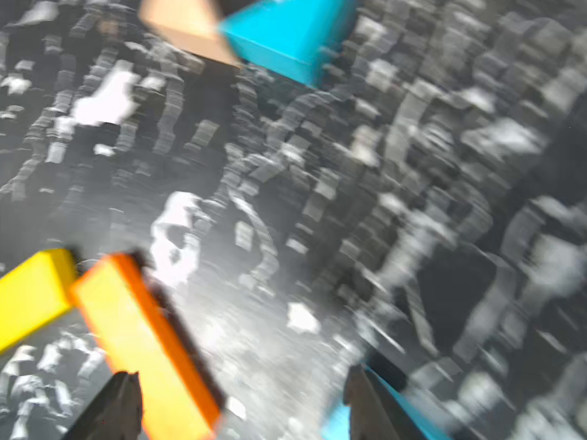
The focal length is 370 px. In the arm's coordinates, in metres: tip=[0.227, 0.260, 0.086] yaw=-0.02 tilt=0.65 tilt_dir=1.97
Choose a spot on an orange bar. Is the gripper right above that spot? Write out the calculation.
Orange bar: pixel (140, 342)
Where the gripper would land: (295, 319)
Gap right in the picture: about -0.071 m
Gap up in the picture: about -0.011 m
Picture right, in the arm's axes = (cos(yaw), sin(yaw)) = (cos(-0.02), sin(-0.02)) = (1.000, -0.020)
Picture up, in the arm's axes = (-sin(yaw), cos(yaw)) = (0.020, 1.000)
Move = gap right * picture right + gap up * picture up = -0.071 * (1.000, -0.020) + (-0.011) * (0.020, 1.000) = (-0.071, -0.010) m
New position = tip + move = (0.227, 0.260) + (-0.071, -0.010) = (0.156, 0.250) m
Distance to move = sqrt((-0.071)^2 + (-0.010)^2) = 0.072 m
Lined up (within 0.02 m)? 0.072 >= 0.02, so no
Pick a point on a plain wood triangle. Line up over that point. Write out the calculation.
Plain wood triangle: pixel (177, 8)
Where the gripper would land: (295, 319)
Gap right in the picture: about -0.046 m
Gap up in the picture: about 0.128 m
Picture right, in the arm's axes = (cos(yaw), sin(yaw)) = (cos(-0.02), sin(-0.02)) = (1.000, -0.020)
Picture up, in the arm's axes = (-sin(yaw), cos(yaw)) = (0.020, 1.000)
Move = gap right * picture right + gap up * picture up = -0.046 * (1.000, -0.020) + 0.128 * (0.020, 1.000) = (-0.043, 0.129) m
New position = tip + move = (0.227, 0.260) + (-0.043, 0.129) = (0.184, 0.389) m
Distance to move = sqrt((-0.043)^2 + 0.129^2) = 0.136 m
Lined up to begin with (within 0.02 m)? 0.136 >= 0.02, so no
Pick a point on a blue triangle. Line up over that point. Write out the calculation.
Blue triangle: pixel (283, 33)
Where the gripper would land: (295, 319)
Gap right in the picture: about 0.002 m
Gap up in the picture: about 0.111 m
Picture right, in the arm's axes = (cos(yaw), sin(yaw)) = (cos(-0.02), sin(-0.02)) = (1.000, -0.020)
Picture up, in the arm's axes = (-sin(yaw), cos(yaw)) = (0.020, 1.000)
Move = gap right * picture right + gap up * picture up = 0.002 * (1.000, -0.020) + 0.111 * (0.020, 1.000) = (0.004, 0.111) m
New position = tip + move = (0.227, 0.260) + (0.004, 0.111) = (0.231, 0.371) m
Distance to move = sqrt(0.004^2 + 0.111^2) = 0.111 m
Lined up to begin with (within 0.02 m)? 0.111 >= 0.02, so no
